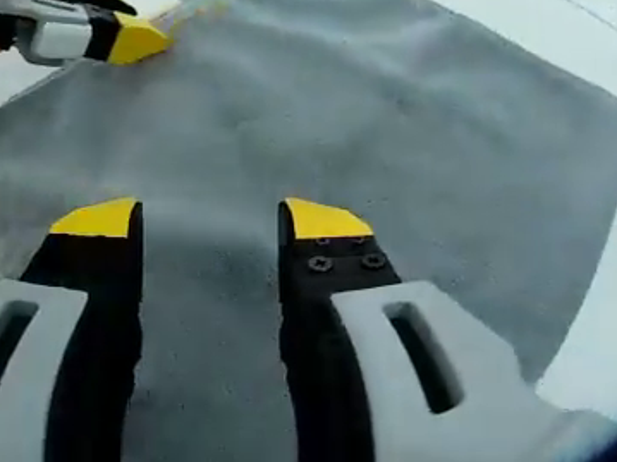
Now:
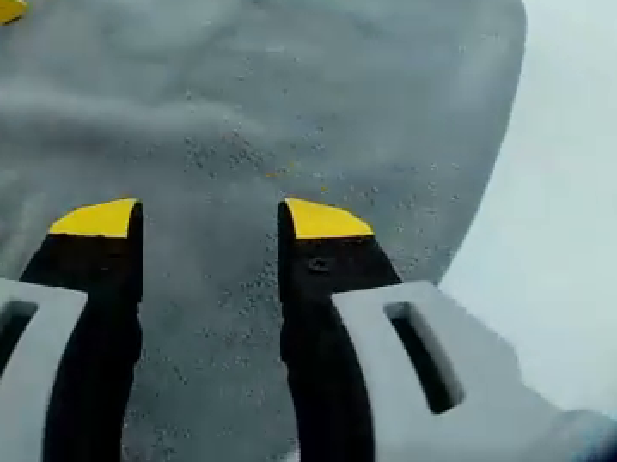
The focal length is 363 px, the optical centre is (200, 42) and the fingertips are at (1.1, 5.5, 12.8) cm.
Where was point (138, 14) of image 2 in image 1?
[257, 95]
